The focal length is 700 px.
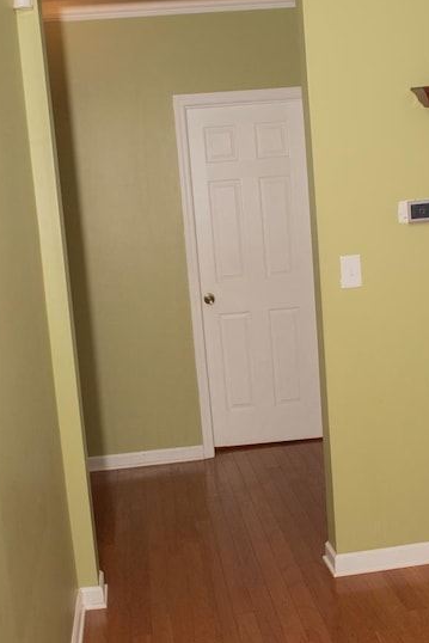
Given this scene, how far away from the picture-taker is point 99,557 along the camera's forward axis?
3158 mm

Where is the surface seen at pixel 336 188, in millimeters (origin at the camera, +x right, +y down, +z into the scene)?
(450, -493, 2559)

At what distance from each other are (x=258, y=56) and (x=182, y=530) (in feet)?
8.64

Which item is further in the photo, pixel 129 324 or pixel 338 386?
pixel 129 324

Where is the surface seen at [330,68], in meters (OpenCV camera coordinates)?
(0.42, -0.92, 2.50)

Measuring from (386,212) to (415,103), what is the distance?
0.41 metres

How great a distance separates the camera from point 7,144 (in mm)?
1982

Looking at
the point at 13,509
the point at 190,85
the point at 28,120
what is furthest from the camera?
the point at 190,85

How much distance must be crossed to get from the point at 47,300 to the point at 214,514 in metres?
1.53

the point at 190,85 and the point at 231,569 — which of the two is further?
the point at 190,85

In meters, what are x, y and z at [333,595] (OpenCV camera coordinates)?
(0.45, 1.04, 2.67)

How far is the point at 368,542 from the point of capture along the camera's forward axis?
110 inches

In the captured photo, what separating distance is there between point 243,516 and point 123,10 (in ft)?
9.10

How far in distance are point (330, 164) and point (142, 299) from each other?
1.82m

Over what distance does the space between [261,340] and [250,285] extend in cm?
34

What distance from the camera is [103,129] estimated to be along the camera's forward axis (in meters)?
3.93

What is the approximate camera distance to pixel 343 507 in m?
2.75

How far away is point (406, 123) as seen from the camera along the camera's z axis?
101 inches

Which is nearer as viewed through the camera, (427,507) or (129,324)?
(427,507)

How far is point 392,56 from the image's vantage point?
2.52 m

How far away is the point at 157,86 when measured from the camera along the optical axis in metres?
3.93

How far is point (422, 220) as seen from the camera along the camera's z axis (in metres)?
2.61

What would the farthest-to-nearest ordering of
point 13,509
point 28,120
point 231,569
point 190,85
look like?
1. point 190,85
2. point 231,569
3. point 28,120
4. point 13,509
